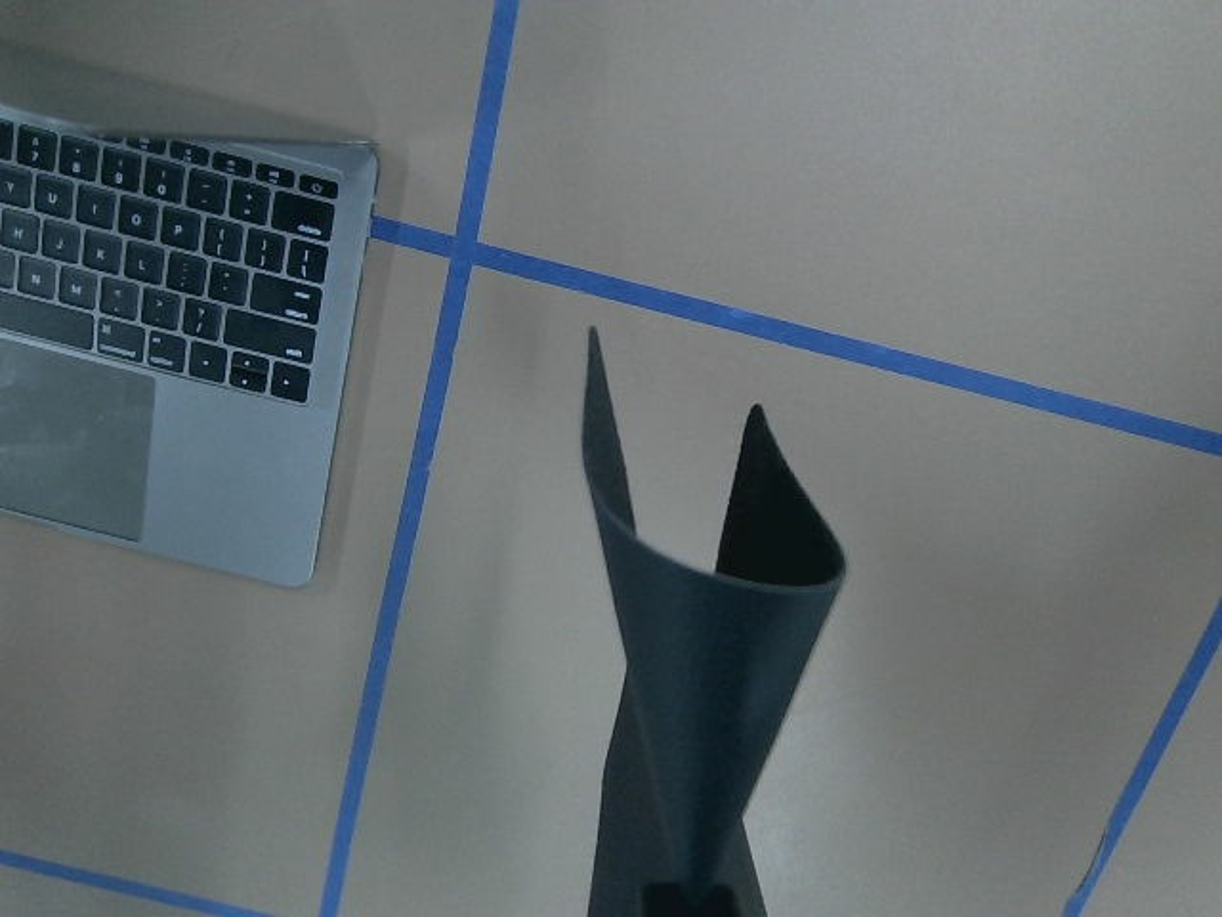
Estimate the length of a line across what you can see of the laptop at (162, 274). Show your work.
Real span ≈ 21.6 cm
Endpoints: (120, 543), (191, 94)
Span in the image = √((191 - 120)² + (543 - 94)²) = 455 px
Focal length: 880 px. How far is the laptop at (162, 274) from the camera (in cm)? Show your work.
Depth = focal length × real span / span in the image = 880 × 21.6 / 455 = 41.8 cm
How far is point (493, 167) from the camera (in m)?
0.38
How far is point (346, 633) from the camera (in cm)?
45.2
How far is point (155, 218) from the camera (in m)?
0.39
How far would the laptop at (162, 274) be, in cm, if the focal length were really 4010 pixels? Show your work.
Depth = focal length × real span / span in the image = 4010 × 21.6 / 455 = 190.4 cm
